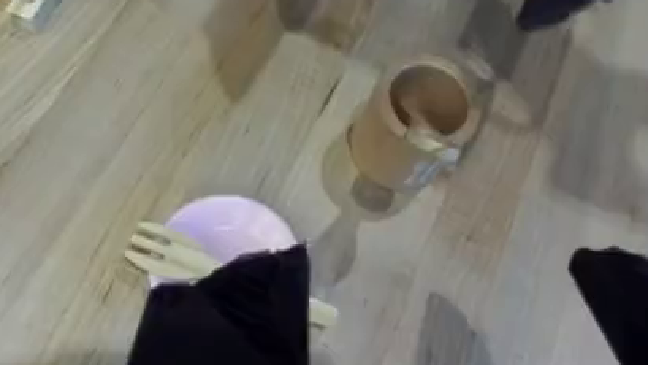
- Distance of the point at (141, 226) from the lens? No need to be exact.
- 0.29 m
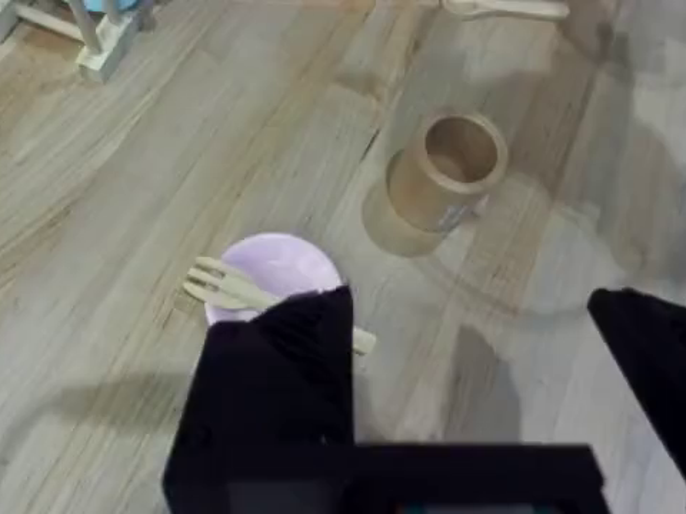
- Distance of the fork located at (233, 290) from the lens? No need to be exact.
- 0.29 m
